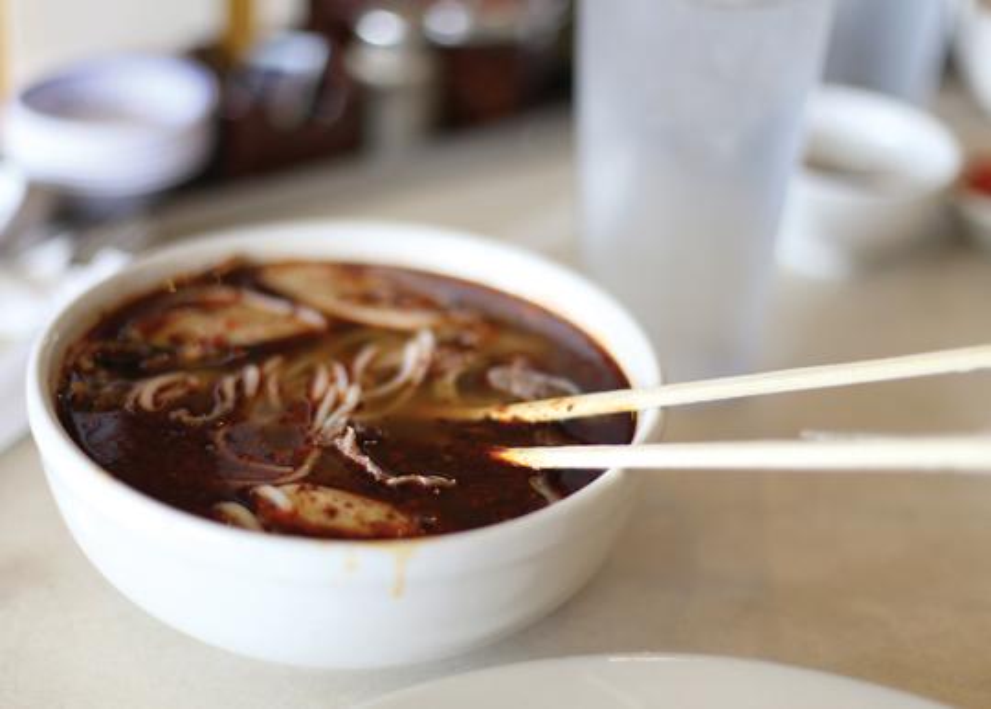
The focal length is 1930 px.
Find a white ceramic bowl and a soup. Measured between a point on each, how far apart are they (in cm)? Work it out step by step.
White ceramic bowl: pixel (342, 575), depth ≈ 52.0 cm
Soup: pixel (333, 399), depth ≈ 61.8 cm
Gap across the image ≈ 4.6 cm
Depth gap = 61.8 - 52.0 = 9.8 cm
Distance = sqrt(gap across the image^2 + depth gap^2) = sqrt(4.6^2 + 9.8^2) = 10.8 cm
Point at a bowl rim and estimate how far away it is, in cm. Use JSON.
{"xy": [301, 544], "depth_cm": 51.8}
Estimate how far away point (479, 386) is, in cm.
63.3
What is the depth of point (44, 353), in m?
0.595
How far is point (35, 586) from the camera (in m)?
0.609
